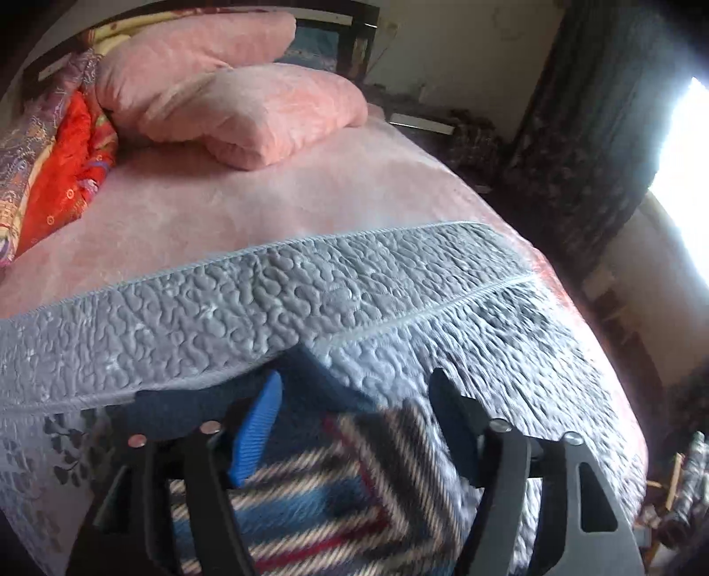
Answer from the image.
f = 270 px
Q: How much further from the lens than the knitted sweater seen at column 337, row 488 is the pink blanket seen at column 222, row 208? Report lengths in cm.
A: 20.0 cm
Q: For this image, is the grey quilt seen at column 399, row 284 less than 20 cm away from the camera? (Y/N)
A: N
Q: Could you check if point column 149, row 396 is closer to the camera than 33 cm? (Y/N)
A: Y
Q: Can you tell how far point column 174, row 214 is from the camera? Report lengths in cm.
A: 34.1 cm
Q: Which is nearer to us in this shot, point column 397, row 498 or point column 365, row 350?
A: Point column 397, row 498
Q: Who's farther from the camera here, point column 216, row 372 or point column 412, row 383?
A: Point column 412, row 383
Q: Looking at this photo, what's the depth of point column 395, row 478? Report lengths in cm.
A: 17.5 cm
